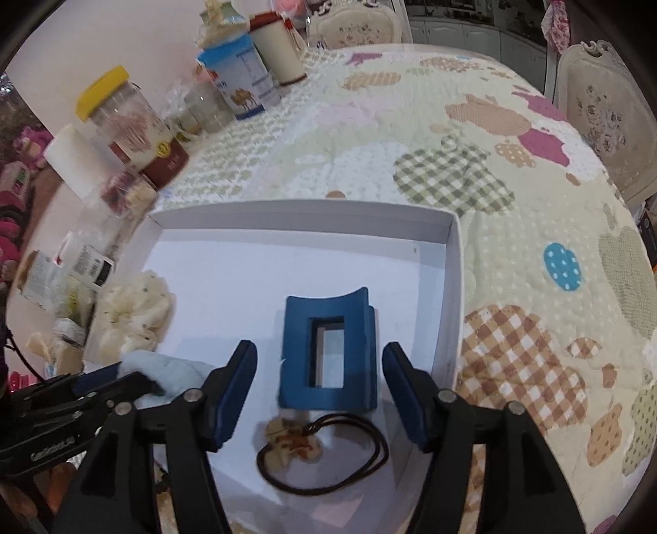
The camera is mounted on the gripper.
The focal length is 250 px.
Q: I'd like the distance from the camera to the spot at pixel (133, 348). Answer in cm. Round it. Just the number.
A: 17
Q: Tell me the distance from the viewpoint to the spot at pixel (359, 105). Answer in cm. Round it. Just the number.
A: 29
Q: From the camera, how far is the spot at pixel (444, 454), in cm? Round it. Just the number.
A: 5
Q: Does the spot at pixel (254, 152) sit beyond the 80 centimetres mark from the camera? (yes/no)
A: no
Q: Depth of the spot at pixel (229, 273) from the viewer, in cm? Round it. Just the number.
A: 21
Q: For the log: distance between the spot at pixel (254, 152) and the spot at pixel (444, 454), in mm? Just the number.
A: 360
